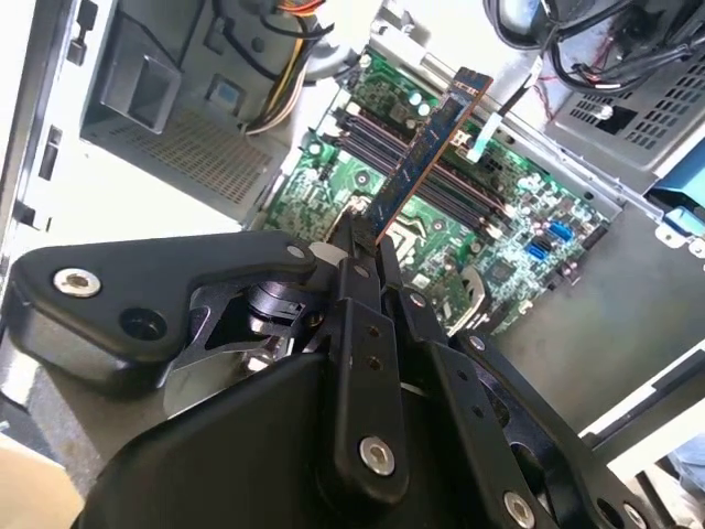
What's the camera depth reading for point (345, 138)? Report lengths in inches.
Answer: 12.8
What depth does the camera see point (522, 299) at? Report lengths in inches.
Answer: 15.6
7.4 inches — is point (499, 427) closer than that to the camera? (yes/no)
Answer: yes
How much is the distance from point (501, 309) to point (420, 222)? Report lengths in inches.
Answer: 4.6
Please report the distance between the lens and point (420, 222). Report lengths in inches.
Answer: 14.2
What is the depth value of point (28, 243)? Report lengths in inches.
Answer: 8.4
